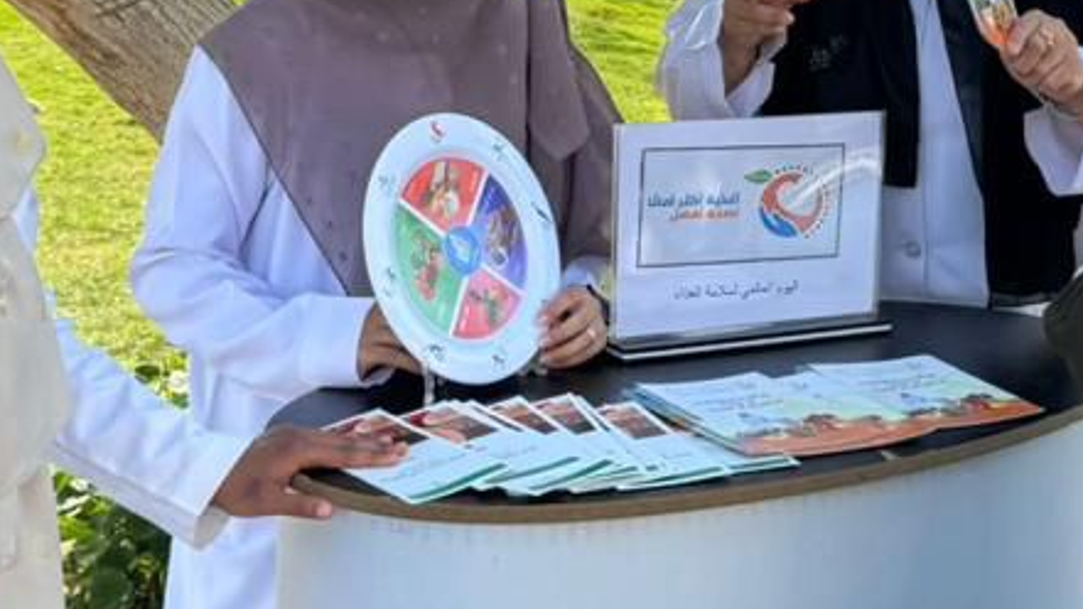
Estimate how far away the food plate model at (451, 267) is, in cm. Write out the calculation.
Endpoints: (458, 113), (459, 386)
True size: about 29.5 cm
Size in the image = sqrt((459 - 458)^2 + (386 - 113)^2) = 273 px
Focal length: about 2230 px
Depth = focal length * true size / size in the image = 2230 * 29.5 / 273 = 241.0 cm
